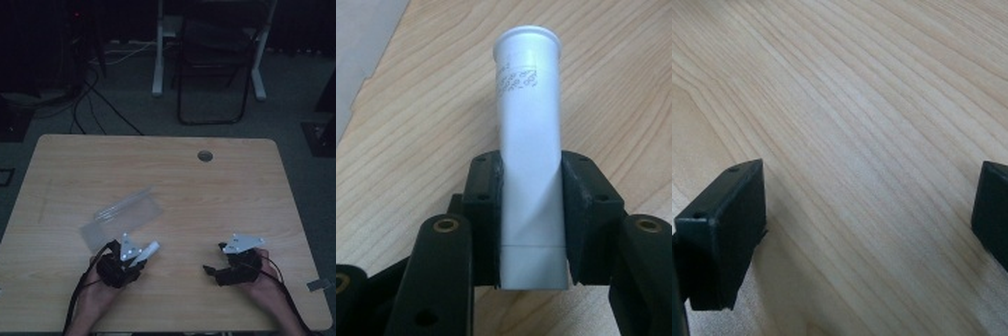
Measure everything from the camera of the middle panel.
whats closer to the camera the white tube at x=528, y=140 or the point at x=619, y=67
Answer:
the white tube at x=528, y=140
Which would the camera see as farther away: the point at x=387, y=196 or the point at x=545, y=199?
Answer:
the point at x=387, y=196
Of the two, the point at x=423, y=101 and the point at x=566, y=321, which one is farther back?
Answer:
the point at x=423, y=101
